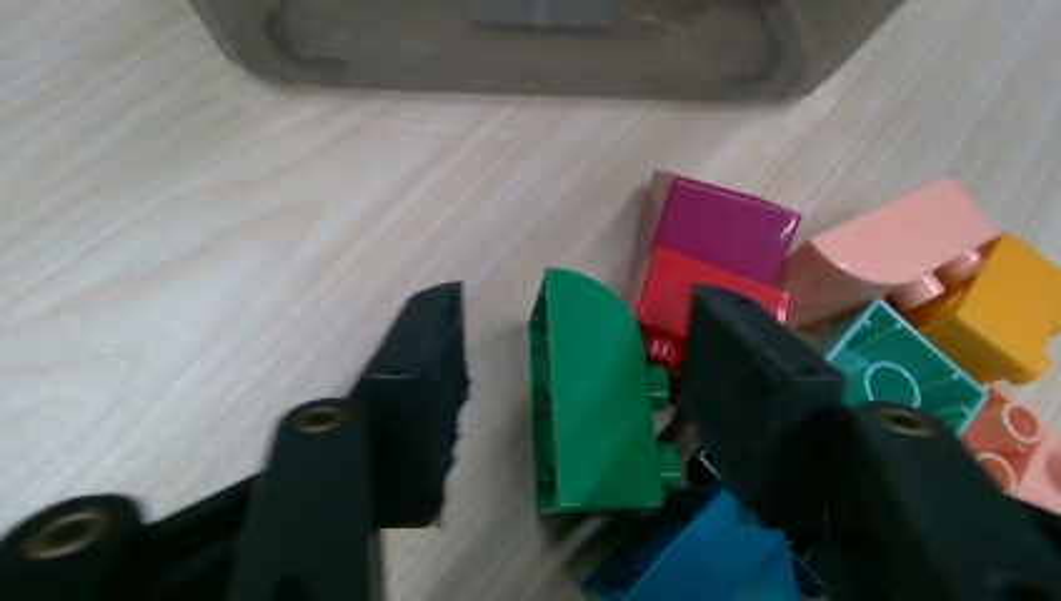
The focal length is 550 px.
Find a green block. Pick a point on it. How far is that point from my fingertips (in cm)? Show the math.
Where the fingertips would meet: at (576, 337), depth ≈ 11.4 cm
Green block: at (606, 469), depth ≈ 9.9 cm
Ahead = object depth - fingertip depth = 9.9 - 11.4 = -1.5 cm
Right of the fingertips ≈ 0.4 cm
Down from the fingertips ≈ 2.3 cm
Total distance = √(ahead² + right² + down²) = √((-1.5)² + 0.4² + 2.3²) = 2.8 cm
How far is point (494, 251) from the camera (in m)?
0.150
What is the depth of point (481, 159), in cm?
16.2
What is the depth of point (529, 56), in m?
0.177
